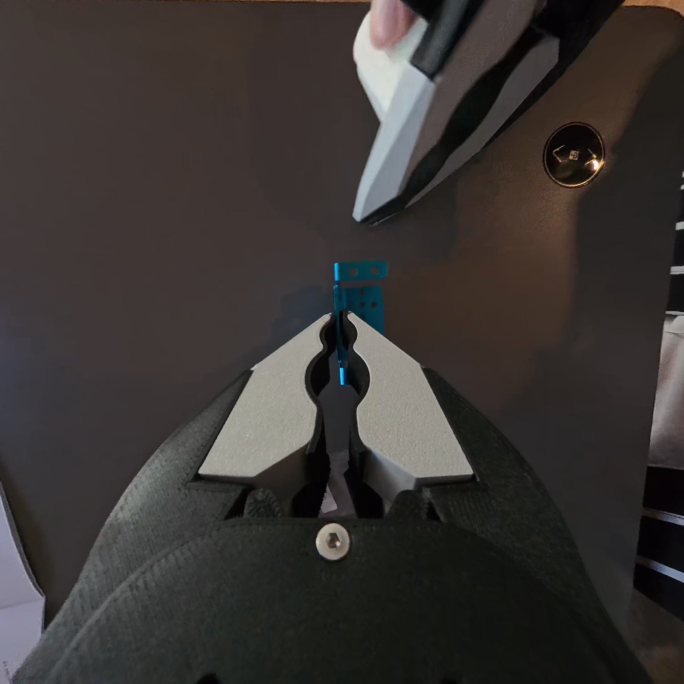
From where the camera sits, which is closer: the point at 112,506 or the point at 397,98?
the point at 397,98

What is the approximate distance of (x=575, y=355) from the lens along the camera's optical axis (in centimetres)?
17.7

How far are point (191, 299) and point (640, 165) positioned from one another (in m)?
0.272

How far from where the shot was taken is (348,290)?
0.491ft

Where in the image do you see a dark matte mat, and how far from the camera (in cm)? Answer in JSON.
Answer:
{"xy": [148, 185], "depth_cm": 16.2}

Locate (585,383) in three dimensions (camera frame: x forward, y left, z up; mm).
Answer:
(178, -151, -26)

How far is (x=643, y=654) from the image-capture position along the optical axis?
1041 millimetres

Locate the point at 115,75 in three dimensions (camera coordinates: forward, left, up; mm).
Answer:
(156, 123, 145)

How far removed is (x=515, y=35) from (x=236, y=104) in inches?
5.32

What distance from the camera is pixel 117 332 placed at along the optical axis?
6.71 inches

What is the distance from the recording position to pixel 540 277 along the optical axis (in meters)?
0.172

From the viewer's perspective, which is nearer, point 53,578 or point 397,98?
point 397,98

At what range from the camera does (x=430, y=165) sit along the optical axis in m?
0.140

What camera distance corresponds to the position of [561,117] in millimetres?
162

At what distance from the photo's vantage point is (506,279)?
17.1 centimetres

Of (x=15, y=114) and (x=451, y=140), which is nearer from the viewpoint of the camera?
(x=451, y=140)

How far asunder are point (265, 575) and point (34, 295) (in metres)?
0.216

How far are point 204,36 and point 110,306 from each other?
0.517ft

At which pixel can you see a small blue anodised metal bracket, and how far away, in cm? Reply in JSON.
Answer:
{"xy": [361, 296], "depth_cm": 15.4}
